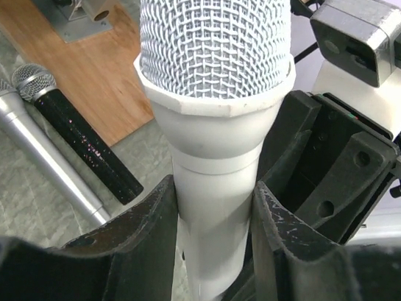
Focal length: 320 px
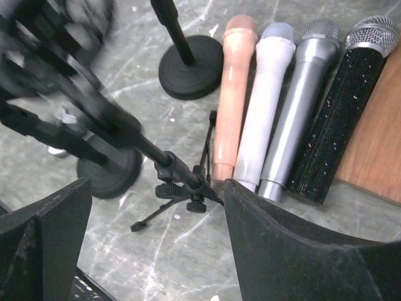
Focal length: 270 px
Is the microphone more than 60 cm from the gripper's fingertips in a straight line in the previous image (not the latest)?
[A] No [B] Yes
A
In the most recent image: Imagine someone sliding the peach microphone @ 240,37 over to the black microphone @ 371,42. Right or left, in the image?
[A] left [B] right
B
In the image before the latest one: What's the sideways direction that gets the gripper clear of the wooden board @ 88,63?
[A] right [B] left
A
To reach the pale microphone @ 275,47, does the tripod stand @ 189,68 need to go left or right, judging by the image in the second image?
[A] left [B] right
B
